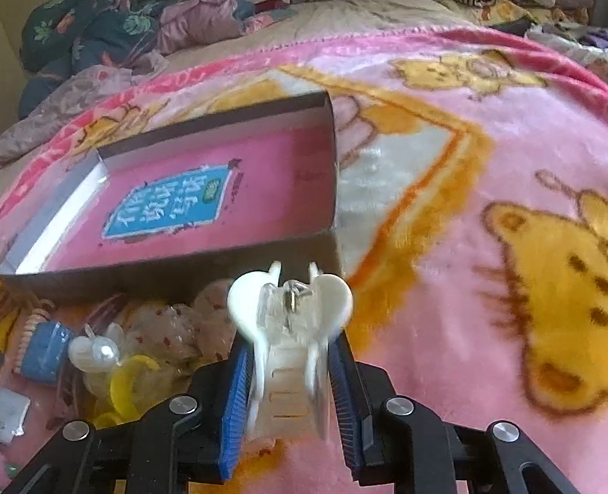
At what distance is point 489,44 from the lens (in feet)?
1.571

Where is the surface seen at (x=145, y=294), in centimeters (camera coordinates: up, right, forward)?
(-3.2, -10.6, 22.1)

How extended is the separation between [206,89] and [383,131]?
38.2cm

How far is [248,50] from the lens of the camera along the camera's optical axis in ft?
2.734

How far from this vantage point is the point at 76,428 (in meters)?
0.058

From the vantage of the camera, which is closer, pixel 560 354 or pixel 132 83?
pixel 560 354

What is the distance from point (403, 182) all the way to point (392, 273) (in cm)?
9.1

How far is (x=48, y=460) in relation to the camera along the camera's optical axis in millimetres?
47

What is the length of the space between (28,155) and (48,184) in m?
0.504

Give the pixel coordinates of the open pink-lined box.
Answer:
[200, 199]

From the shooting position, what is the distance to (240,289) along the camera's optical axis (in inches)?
4.52

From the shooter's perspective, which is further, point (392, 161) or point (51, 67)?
point (51, 67)

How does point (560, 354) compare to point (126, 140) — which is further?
point (126, 140)

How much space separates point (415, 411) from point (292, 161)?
0.902 feet

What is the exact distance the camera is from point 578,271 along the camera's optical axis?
170 millimetres

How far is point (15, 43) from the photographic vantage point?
1792mm

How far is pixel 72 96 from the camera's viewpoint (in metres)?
0.843

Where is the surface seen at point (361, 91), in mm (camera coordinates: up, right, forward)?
(196, 73, 416)
